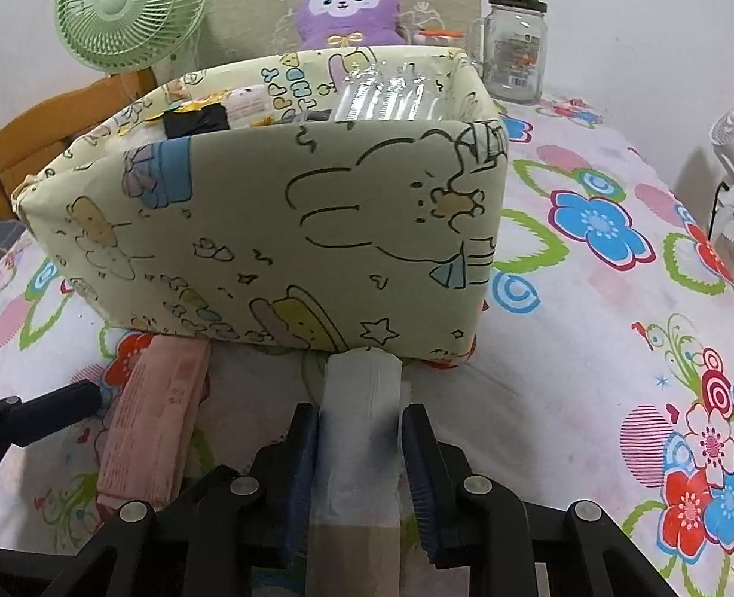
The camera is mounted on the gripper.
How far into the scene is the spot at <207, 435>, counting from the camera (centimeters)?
13.3 centimeters
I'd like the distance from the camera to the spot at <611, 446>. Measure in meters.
0.115 meters
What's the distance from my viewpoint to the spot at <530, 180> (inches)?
9.8 inches
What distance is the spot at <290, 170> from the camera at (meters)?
0.088 meters
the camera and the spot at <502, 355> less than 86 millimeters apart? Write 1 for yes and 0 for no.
0
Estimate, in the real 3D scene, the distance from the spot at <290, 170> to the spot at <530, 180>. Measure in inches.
8.8 inches
